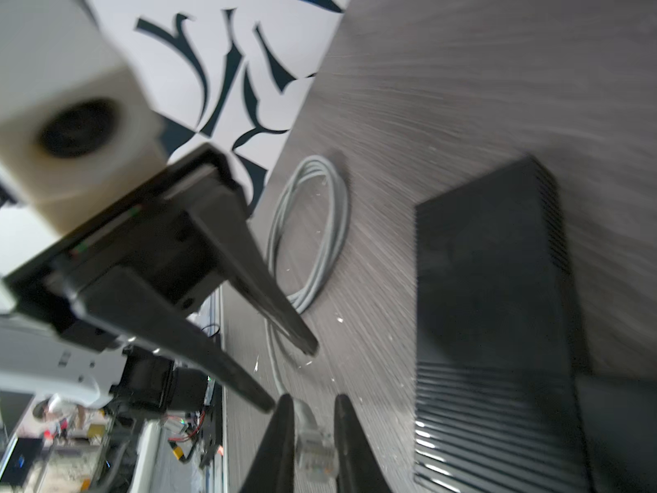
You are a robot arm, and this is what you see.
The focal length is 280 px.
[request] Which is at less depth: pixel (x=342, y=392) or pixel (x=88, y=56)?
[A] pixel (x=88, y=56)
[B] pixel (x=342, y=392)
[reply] A
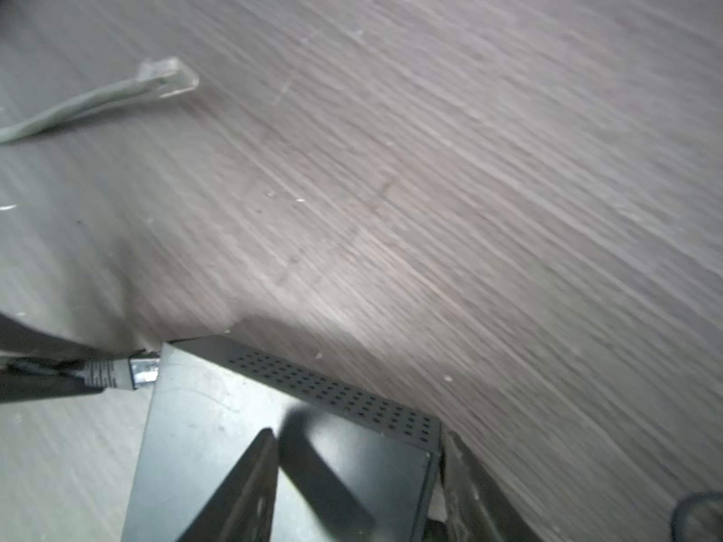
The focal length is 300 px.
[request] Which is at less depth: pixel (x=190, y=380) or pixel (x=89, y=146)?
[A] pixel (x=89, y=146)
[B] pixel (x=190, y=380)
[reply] B
